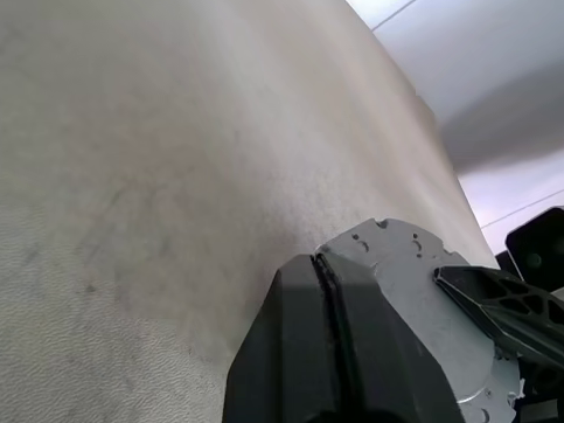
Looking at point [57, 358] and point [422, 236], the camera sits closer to point [57, 358].
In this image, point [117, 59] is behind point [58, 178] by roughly 49 millimeters.
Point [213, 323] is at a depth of 142 millimeters.
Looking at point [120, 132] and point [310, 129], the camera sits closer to point [120, 132].
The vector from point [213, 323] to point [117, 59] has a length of 105 millimeters.
